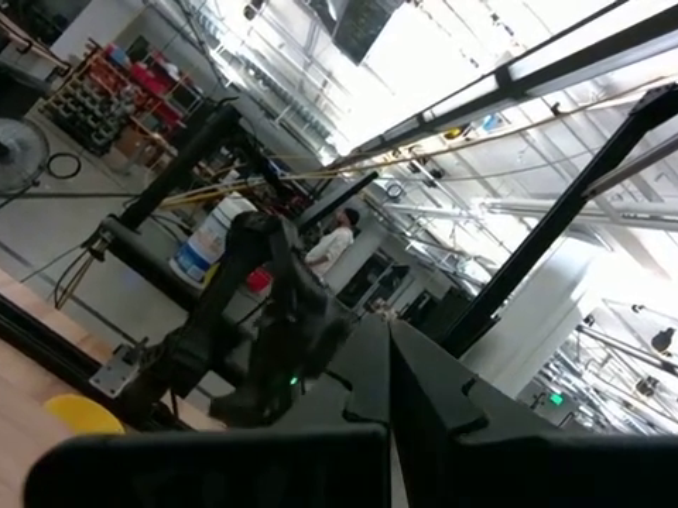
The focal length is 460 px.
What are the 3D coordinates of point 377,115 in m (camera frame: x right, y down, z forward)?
(0.372, -1.324, 4.358)

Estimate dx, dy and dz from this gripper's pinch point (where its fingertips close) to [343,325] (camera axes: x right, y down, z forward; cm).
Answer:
(-0.6, 6.9, 46.3)

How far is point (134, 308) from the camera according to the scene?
2675mm

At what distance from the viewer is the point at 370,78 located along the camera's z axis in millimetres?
4398

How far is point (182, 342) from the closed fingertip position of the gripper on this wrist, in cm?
70.7

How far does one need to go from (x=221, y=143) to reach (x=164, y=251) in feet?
1.013

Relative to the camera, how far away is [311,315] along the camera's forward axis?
1.914 ft

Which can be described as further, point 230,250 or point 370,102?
point 370,102

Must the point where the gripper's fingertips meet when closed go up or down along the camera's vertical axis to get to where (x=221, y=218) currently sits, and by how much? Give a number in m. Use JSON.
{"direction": "up", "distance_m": 0.105}

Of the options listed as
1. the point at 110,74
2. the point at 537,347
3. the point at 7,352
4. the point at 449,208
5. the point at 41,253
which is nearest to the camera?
the point at 7,352

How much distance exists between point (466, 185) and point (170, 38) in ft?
10.723

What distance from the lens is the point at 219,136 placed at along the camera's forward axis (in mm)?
1123

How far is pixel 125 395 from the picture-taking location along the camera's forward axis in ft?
2.546

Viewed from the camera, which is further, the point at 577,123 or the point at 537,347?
the point at 537,347

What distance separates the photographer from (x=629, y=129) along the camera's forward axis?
79.6 cm

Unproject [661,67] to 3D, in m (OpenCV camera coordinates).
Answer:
(1.657, -0.961, 2.290)

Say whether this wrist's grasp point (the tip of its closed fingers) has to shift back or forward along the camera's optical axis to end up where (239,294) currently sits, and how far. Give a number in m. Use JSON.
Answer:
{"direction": "forward", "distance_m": 0.711}

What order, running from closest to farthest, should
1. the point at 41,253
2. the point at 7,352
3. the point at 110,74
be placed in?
the point at 7,352, the point at 41,253, the point at 110,74

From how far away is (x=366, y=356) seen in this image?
0.272ft

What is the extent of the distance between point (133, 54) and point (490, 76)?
11.658 feet

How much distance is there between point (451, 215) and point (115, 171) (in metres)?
3.284

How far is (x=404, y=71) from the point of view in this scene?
3.905 metres

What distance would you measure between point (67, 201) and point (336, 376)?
3.828 m

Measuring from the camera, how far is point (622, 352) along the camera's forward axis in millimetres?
4160

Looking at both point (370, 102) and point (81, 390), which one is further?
point (370, 102)

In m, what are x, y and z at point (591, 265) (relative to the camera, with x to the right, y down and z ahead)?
(2.055, 0.098, 3.656)

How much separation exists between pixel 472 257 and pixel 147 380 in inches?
162.41
